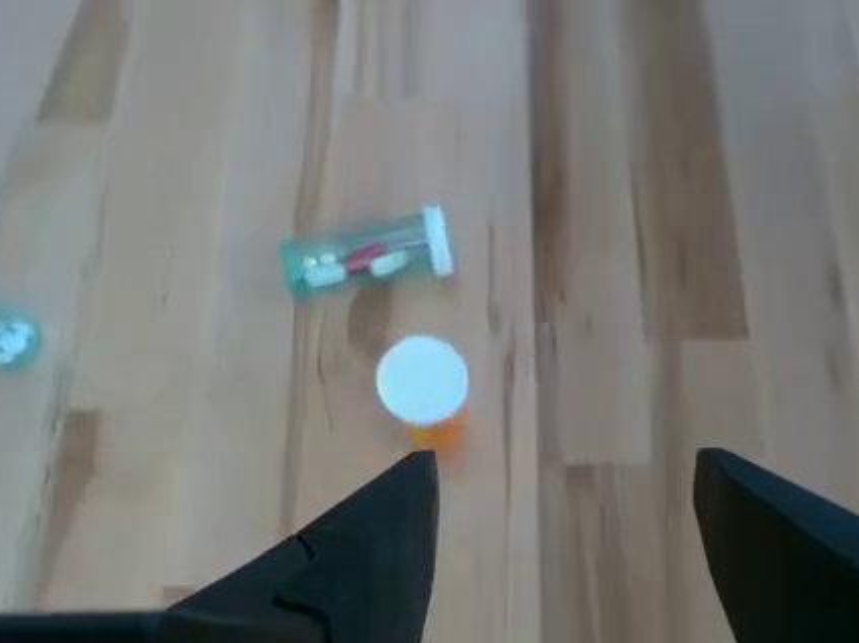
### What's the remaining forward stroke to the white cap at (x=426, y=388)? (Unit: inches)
The white cap at (x=426, y=388) lies ahead of the gripper tips, along the gripper axis, by 3.1 in.

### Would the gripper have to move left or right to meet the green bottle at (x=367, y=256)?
Relative to the gripper, the green bottle at (x=367, y=256) is on the left.

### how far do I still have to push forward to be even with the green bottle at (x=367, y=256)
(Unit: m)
Counting only the direction the gripper points, the green bottle at (x=367, y=256) is ahead of the jaw tips by 0.161 m.

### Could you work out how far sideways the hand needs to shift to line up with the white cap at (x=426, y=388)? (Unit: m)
The arm's lateral step to align the jaws with the white cap at (x=426, y=388) is 0.037 m left.

